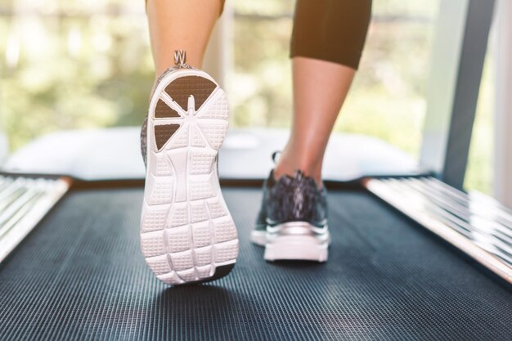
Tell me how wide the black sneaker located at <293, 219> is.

Probably around 104 millimetres.

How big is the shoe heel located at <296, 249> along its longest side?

It comes to about 76 millimetres.

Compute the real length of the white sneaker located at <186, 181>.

Approximately 246 millimetres.

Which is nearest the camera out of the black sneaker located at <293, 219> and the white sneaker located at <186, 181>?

The white sneaker, by the look of it.

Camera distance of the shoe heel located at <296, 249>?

That's 1094 millimetres.

